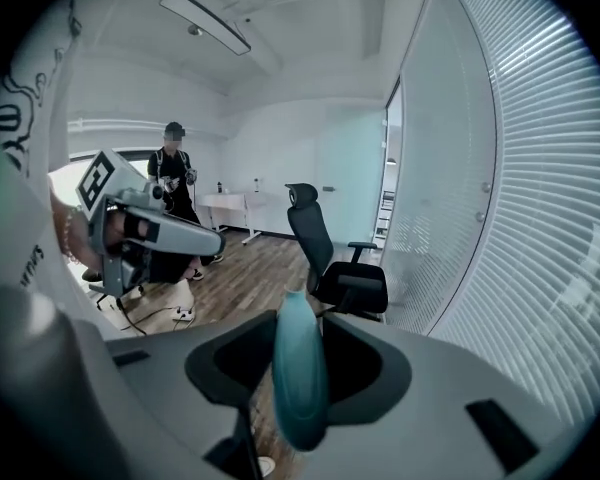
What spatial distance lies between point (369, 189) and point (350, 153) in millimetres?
669

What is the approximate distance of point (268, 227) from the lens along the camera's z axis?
10.360ft

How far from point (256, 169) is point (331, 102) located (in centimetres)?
184.9

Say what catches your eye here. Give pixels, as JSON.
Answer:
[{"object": "dustpan", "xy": [300, 390]}, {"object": "ceiling strip light", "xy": [205, 22]}, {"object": "slatted glass wall", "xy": [524, 189]}]

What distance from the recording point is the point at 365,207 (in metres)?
2.40

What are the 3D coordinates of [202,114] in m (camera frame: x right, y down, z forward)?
(-2.005, -2.569, 2.197)

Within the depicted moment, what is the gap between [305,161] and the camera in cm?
244.0

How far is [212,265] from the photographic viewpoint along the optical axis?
2066mm

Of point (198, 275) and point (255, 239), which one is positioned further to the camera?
point (255, 239)

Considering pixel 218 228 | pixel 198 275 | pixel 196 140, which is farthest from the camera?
pixel 218 228

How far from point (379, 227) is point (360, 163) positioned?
4.066ft

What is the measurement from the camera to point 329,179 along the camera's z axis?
2424mm

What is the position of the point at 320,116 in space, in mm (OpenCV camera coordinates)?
(340, -2075, 2079)

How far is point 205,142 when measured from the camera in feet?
8.34

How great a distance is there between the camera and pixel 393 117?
5.720ft

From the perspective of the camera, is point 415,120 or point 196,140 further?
point 196,140

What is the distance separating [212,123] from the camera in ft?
8.13

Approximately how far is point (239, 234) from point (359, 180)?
2.77 metres
